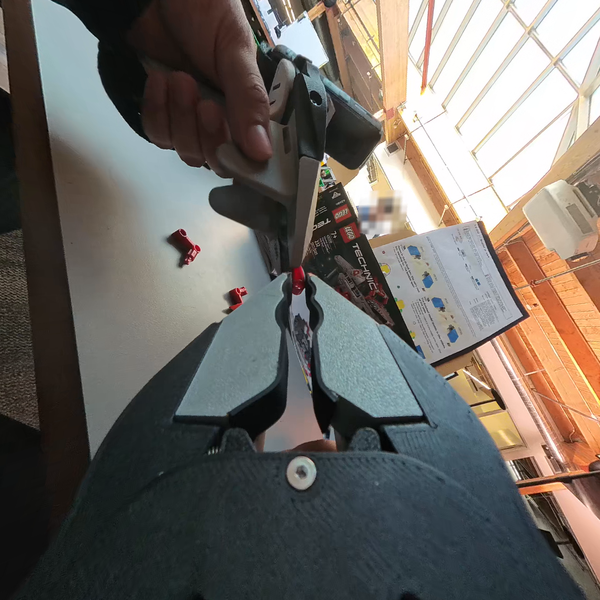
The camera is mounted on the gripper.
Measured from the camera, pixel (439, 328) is 562 mm away.
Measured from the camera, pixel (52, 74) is 157 mm away.
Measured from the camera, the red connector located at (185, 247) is 207 mm away.
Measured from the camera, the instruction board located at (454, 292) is 594 mm away.
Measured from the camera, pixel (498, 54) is 4696 mm away.
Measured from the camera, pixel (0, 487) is 95 mm away.
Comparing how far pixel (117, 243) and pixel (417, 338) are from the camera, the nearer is pixel (117, 243).
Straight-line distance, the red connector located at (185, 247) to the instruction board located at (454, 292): 602 mm.
